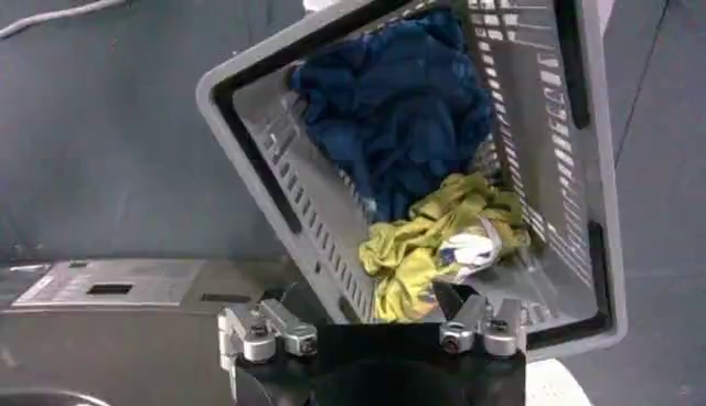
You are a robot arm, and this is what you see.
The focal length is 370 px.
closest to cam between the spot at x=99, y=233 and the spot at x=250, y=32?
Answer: the spot at x=250, y=32
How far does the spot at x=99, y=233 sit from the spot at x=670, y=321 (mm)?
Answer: ~1189 mm
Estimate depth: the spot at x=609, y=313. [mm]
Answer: ~403 mm
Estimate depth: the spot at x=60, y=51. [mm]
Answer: ~632 mm
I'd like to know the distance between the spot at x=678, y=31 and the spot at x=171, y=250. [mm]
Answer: ~970 mm
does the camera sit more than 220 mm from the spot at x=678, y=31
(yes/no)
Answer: yes
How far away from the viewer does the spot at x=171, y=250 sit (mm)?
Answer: ~809 mm
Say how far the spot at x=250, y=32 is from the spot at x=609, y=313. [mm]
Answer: ~645 mm
